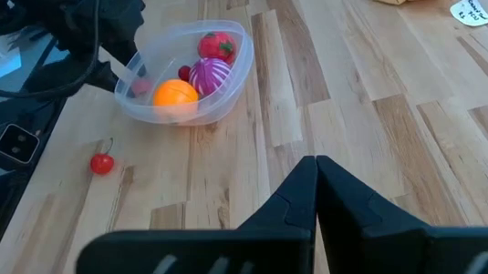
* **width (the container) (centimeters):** 15
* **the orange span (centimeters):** 5
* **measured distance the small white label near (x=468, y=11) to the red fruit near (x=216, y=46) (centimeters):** 35
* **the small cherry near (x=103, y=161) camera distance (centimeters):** 36
